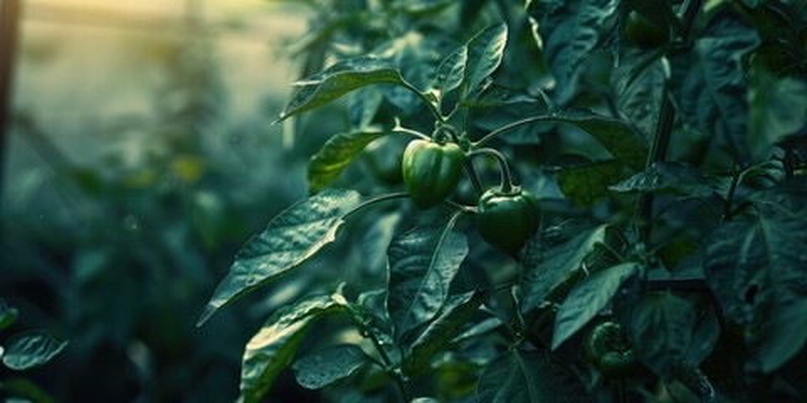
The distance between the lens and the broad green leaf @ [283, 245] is one hundred thirty-four centimetres.
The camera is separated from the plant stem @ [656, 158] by one hundred thirty-eight centimetres.
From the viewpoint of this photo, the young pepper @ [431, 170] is one hundred twenty-nine centimetres away.
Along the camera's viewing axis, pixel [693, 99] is one hundred twenty-six centimetres out.
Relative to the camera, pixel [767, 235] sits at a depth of one hundred twenty-three centimetres.
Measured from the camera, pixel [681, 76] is one hundred twenty-seven centimetres away.
